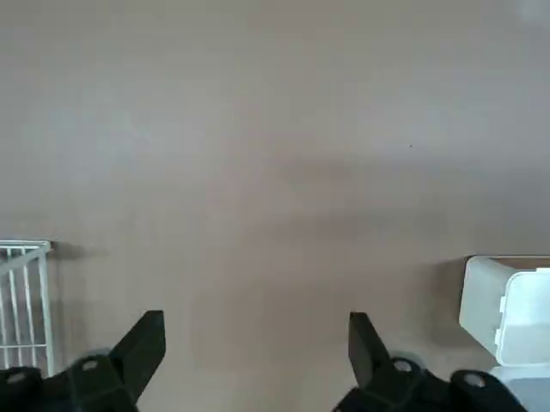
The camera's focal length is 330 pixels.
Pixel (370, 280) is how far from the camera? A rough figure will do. 56 cm.
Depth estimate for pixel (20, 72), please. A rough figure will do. 46 cm.
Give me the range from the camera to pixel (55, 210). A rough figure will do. 50 cm.
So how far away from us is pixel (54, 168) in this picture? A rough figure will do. 49 cm.
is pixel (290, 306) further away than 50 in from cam No.
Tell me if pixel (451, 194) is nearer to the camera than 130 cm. Yes.
